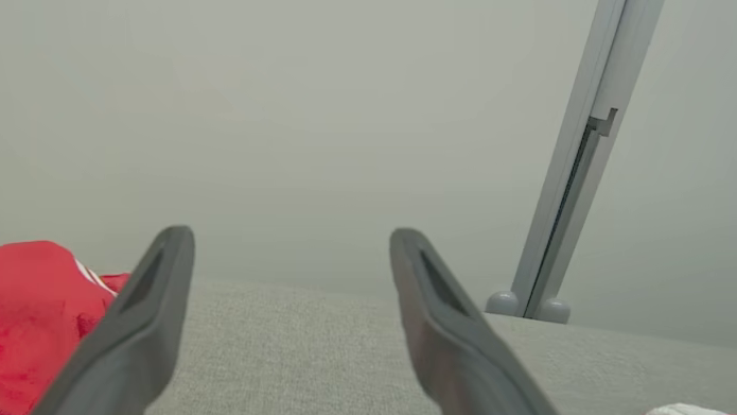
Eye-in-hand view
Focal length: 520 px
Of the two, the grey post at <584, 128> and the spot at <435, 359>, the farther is the grey post at <584, 128>.
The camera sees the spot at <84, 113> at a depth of sixty-two centimetres.
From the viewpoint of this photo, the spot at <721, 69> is sixty-three centimetres away.
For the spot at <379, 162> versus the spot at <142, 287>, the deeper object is the spot at <379, 162>.
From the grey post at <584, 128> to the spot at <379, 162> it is twenty-five centimetres.
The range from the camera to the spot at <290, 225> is sixty-nine centimetres.
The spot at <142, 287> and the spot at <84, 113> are sixty-four centimetres apart.
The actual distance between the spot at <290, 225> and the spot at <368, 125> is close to seventeen centimetres.
